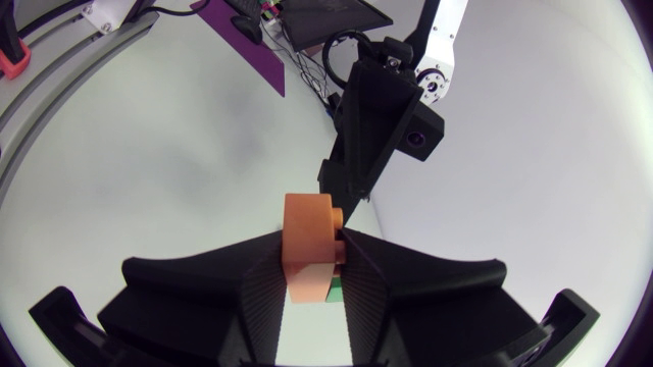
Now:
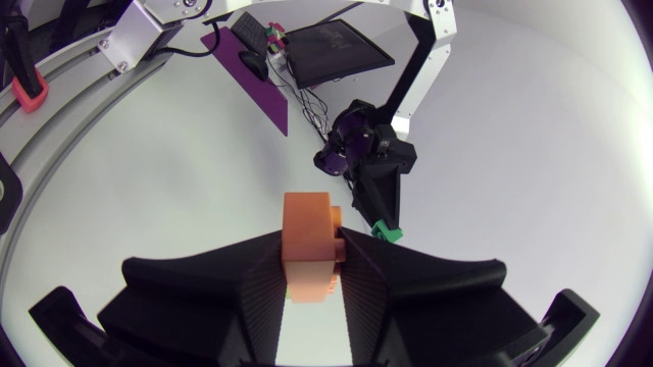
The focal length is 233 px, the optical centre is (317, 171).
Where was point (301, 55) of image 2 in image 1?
[297, 21]
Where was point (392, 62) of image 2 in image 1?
[390, 22]
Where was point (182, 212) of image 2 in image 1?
[169, 171]
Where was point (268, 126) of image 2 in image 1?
[265, 90]
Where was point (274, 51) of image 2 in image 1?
[269, 17]
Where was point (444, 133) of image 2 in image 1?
[447, 95]
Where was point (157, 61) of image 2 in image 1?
[143, 22]
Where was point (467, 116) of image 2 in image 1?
[470, 79]
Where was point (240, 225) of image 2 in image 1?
[234, 184]
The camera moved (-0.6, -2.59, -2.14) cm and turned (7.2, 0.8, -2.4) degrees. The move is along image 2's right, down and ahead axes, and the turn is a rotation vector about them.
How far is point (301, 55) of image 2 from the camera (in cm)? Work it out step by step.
Match in image 1: (297, 21)
Lens distortion: too large to triangulate
Estimated depth ~ 88.4 cm
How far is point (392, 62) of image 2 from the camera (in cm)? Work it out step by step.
Match in image 1: (390, 22)
Lens distortion: too large to triangulate
Estimated depth ~ 74.6 cm
